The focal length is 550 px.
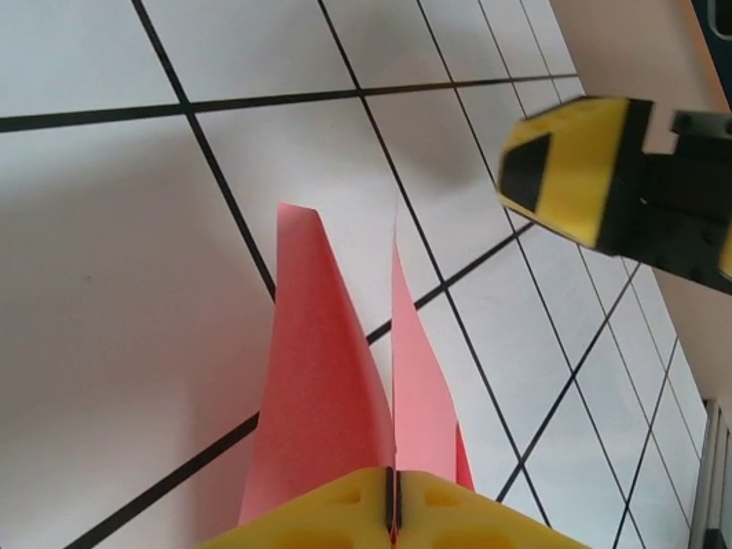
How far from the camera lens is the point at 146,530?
13.5cm

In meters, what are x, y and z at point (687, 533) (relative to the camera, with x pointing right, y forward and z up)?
(0.268, 0.430, -0.215)

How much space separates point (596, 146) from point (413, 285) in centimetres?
9.5

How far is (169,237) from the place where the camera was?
0.540 feet

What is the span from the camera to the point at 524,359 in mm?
306

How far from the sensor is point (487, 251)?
12.14 inches

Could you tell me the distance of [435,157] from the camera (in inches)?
11.62

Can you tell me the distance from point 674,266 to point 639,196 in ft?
0.104

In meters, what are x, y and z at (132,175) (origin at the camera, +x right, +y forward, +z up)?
(-0.068, 0.162, 0.029)

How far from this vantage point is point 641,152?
0.211 m

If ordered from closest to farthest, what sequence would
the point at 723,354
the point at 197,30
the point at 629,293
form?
the point at 197,30, the point at 629,293, the point at 723,354

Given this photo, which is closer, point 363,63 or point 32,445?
point 32,445

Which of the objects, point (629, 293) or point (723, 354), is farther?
point (723, 354)

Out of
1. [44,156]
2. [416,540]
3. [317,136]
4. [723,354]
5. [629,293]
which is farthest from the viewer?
[723,354]

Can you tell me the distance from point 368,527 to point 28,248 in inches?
4.45

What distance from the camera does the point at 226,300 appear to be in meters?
0.173

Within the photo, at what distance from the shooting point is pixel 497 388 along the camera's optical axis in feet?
0.905

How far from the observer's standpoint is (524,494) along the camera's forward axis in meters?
0.266

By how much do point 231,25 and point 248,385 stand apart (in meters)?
0.135

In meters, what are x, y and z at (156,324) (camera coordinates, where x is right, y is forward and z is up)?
(-0.059, 0.153, -0.014)

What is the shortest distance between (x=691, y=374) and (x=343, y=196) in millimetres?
533

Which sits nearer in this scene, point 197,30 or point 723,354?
point 197,30

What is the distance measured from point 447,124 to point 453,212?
0.059 meters
